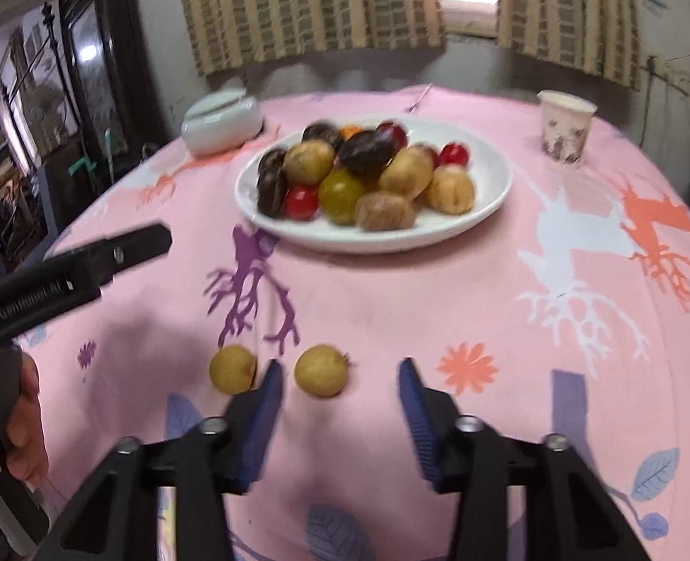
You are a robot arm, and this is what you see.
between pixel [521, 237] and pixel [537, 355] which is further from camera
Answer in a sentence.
Pixel [521, 237], it's more distant.
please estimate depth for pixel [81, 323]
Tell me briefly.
21.3 centimetres from the camera.
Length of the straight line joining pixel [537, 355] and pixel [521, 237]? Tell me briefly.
10.4 centimetres or so.
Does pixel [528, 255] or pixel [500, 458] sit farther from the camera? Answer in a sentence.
It's pixel [528, 255].
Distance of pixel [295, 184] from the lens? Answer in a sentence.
Its depth is about 23.4 centimetres.
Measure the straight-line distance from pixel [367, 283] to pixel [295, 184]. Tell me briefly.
Looks like 10.0 centimetres.
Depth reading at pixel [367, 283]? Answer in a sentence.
The camera is 20.0 centimetres from pixel [367, 283].
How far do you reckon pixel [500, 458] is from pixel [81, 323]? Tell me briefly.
Estimated: 32.9 centimetres.
